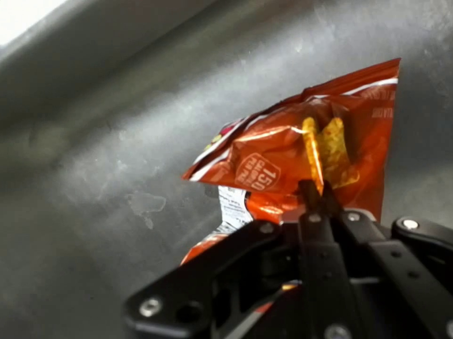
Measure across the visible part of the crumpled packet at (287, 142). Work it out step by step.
Physical size ≈ 8.4 cm
Edge pixels: (210, 146), (389, 138)
Apparent size = √((389 - 210)² + (146 - 138)²) = 179 px
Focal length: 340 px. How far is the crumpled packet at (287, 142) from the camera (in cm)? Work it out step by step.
Depth = focal length × physical size / apparent size = 340 × 8.4 / 179 = 16.0 cm
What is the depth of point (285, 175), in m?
0.161
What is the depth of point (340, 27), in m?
0.230
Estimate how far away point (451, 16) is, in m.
0.216
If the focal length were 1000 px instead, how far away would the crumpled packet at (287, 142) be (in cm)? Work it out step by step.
Depth = focal length × physical size / apparent size = 1000 × 8.4 / 179 = 46.9 cm
